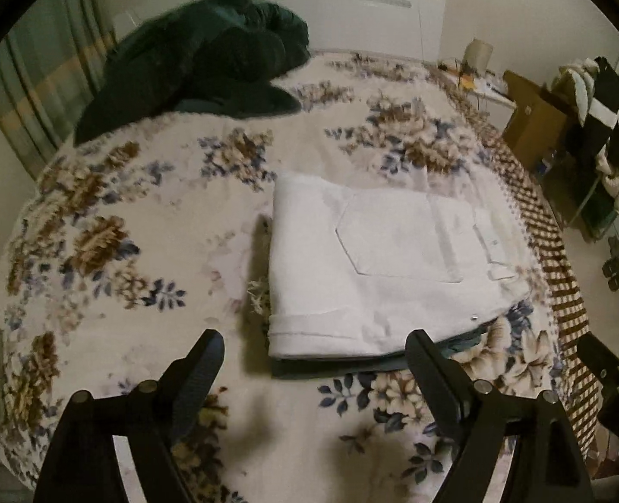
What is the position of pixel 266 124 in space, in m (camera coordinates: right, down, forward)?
(-0.115, -0.338, 0.644)

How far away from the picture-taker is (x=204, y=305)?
39.4 centimetres

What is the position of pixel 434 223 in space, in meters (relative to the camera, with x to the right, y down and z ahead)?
(0.157, -0.036, 0.307)

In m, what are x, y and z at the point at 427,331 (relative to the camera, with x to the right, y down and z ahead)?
(0.115, 0.077, 0.232)

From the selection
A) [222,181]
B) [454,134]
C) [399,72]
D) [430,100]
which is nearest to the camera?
[222,181]

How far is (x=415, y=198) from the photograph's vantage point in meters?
0.332

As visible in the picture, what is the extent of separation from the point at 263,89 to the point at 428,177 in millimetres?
525

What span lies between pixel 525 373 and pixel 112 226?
881 millimetres

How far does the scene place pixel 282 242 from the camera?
0.282 metres

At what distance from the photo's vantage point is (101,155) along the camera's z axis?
598 mm

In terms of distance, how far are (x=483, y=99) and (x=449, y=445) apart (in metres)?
1.508

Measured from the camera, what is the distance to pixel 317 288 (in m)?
0.253

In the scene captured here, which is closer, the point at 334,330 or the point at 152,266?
the point at 334,330

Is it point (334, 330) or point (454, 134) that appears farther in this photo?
point (454, 134)

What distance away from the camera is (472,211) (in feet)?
1.091

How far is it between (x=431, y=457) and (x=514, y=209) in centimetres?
57.4

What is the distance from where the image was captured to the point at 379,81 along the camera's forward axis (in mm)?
837

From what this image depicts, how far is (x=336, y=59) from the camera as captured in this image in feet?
3.136

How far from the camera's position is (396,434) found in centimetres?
29.8

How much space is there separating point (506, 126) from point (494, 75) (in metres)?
0.375

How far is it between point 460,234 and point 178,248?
45.6cm

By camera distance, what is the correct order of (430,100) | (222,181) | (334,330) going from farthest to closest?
(430,100) > (222,181) > (334,330)

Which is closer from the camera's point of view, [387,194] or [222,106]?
[387,194]
